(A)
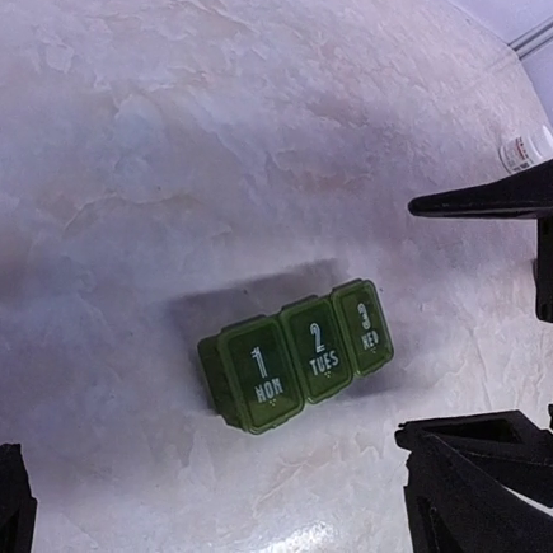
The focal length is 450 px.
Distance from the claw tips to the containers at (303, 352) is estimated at 3.3 inches.
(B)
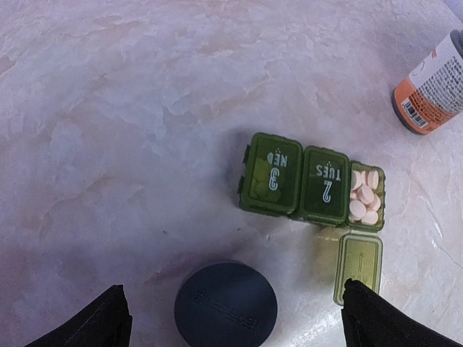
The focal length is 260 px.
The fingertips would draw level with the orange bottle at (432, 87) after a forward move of 3.6 inches.
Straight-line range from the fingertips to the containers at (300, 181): 2.7 inches.
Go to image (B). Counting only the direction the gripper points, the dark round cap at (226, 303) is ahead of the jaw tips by 0.4 inches.
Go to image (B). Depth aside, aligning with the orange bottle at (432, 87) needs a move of 5.8 inches right and 3.3 inches up.
